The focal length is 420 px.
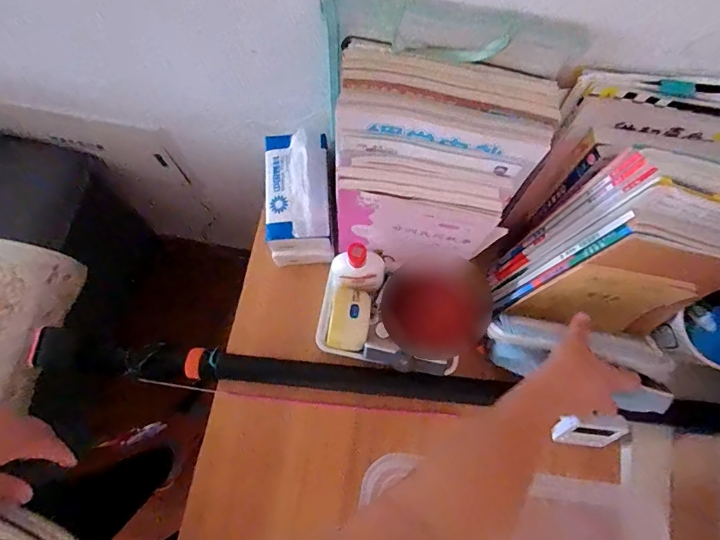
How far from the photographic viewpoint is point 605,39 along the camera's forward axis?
38.5 cm

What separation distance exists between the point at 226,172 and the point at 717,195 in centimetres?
77.3

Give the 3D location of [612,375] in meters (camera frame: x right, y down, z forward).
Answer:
(0.304, 0.126, 0.509)

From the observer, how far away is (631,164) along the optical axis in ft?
1.323

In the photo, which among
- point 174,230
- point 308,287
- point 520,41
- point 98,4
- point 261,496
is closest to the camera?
point 520,41

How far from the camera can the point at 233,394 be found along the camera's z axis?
595 mm

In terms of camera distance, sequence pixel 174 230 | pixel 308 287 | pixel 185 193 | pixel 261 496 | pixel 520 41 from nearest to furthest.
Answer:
pixel 520 41 → pixel 261 496 → pixel 308 287 → pixel 185 193 → pixel 174 230

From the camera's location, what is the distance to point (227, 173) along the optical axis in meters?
0.863

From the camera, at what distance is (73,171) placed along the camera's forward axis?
866mm

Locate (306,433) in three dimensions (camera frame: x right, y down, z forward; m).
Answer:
(-0.075, 0.229, 0.595)

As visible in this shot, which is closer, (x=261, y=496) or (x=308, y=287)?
(x=261, y=496)

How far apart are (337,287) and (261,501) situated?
0.305 meters

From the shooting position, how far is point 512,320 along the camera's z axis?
52.9 cm

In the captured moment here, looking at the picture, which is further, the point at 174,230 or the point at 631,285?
the point at 174,230

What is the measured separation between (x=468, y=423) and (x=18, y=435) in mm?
517

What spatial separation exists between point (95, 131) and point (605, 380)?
2.929 feet

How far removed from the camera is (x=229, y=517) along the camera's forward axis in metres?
0.562

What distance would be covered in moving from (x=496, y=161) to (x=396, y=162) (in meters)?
0.102

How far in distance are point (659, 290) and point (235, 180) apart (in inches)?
29.63

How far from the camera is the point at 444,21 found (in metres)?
0.393

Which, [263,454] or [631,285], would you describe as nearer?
[631,285]

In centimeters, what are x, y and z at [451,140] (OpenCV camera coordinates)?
(9.3, -13.1, 43.0)

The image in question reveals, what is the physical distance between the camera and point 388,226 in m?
0.508
